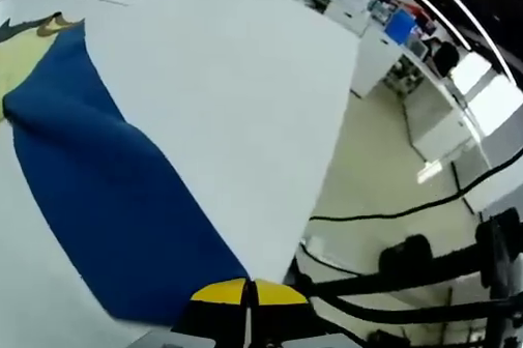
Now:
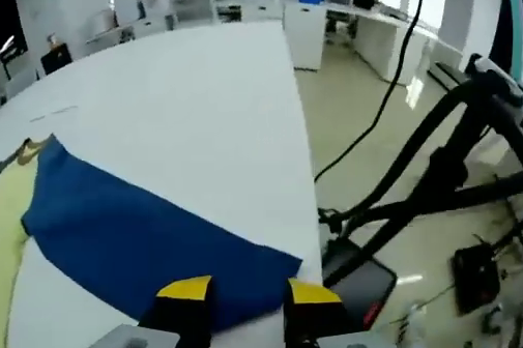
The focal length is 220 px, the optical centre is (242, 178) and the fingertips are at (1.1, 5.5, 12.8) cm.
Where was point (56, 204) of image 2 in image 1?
[43, 97]
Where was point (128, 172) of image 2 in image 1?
[132, 103]
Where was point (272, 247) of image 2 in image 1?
[235, 255]
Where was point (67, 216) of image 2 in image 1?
[54, 119]
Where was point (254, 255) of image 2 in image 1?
[216, 255]
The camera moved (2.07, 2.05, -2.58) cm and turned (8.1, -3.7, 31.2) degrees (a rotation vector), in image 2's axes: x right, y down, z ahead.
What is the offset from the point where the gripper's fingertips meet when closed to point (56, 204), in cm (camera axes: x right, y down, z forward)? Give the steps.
Match in image 1: (43, 97)
Lens distortion: noticeable, but triangulation still works here
With the camera's turn undone = (43, 97) rotated by (-8.1, 3.7, -31.2) degrees = (64, 235)
Disparity in y = 235 - 204 = 31 px
Pixels from centre = 235 - 178 = 57 px
Depth = (focal length * move down - pixels from centre * move ahead) / disparity = (220 * 2.05 - 57 * (-2.58)) / 31 = (451 - (-147.06)) / 31 = 598.06 / 31 = 19.3 cm
Right of the camera ~ -22.4 cm
Down from the camera ~ 3.2 cm
From the fingertips = (right, down, depth) - fingertips = (-22.4, 3.2, 19.3) - (1.1, 5.5, 12.8) = (-23.5, -2.3, 6.5) cm
Between the fingers? no
